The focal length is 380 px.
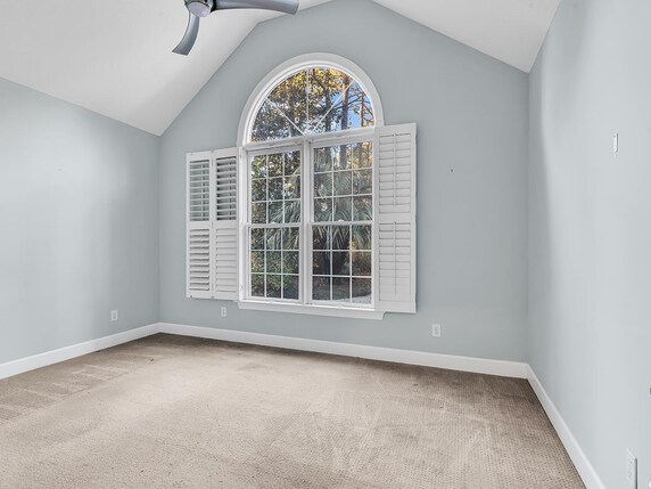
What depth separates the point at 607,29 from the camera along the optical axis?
1.64 m

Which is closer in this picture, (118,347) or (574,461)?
(574,461)

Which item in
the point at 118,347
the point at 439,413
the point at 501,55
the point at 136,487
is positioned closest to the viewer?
the point at 136,487

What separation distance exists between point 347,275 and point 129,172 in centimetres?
284

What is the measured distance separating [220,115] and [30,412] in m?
3.38

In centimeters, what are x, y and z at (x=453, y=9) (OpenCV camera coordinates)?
(100, -183, 298)

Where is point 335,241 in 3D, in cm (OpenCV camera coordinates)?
(10, -4, 397)

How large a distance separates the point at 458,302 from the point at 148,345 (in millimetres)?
3329

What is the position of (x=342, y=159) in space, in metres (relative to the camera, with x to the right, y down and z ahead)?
(0.17, -0.89, 3.95)

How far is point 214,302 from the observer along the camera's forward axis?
452 cm

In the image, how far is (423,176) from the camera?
354 cm

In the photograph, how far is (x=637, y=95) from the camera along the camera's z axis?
4.46 feet

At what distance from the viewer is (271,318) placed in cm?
420

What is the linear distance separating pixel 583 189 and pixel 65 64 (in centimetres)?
410

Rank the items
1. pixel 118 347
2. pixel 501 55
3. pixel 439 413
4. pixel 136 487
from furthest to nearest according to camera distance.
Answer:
pixel 118 347, pixel 501 55, pixel 439 413, pixel 136 487

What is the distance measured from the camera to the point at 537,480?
6.18ft

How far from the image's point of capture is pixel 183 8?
11.2 feet

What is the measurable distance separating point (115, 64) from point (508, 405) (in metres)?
4.46

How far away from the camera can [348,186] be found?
3.91 m

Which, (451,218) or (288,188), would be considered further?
(288,188)

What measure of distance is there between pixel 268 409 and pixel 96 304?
2.56 m

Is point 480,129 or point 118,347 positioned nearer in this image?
point 480,129

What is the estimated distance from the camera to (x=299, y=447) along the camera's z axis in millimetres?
2152
